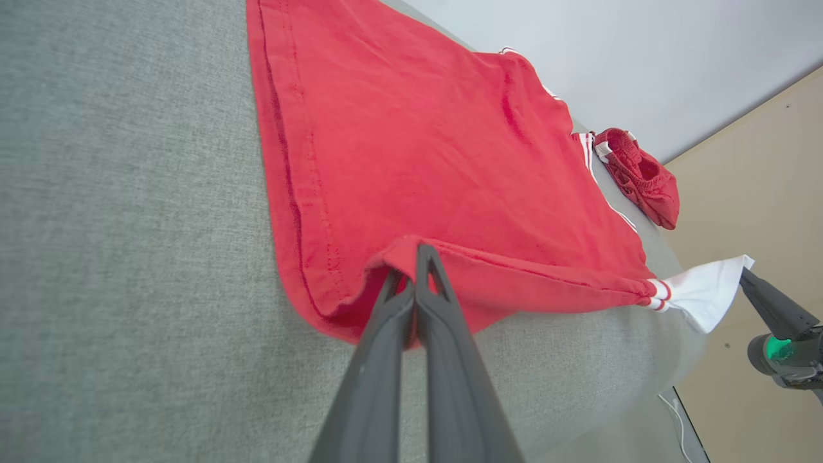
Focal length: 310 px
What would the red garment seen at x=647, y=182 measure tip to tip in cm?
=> It's about 18.3 centimetres long.
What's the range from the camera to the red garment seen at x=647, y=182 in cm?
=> Approximately 44.4 centimetres.
